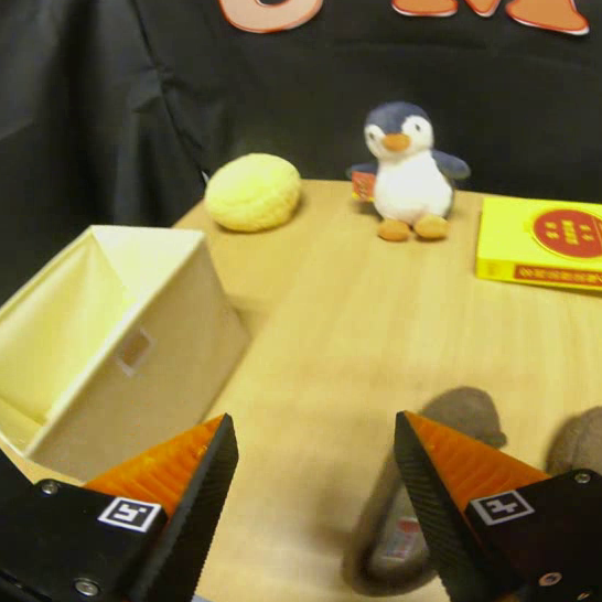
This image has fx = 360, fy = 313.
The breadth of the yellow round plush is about 160 millimetres.
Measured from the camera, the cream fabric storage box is 221 millimetres away.
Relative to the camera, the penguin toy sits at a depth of 498 millimetres.
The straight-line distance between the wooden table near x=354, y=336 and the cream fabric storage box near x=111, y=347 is 268 millimetres.
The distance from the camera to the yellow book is 388 millimetres.
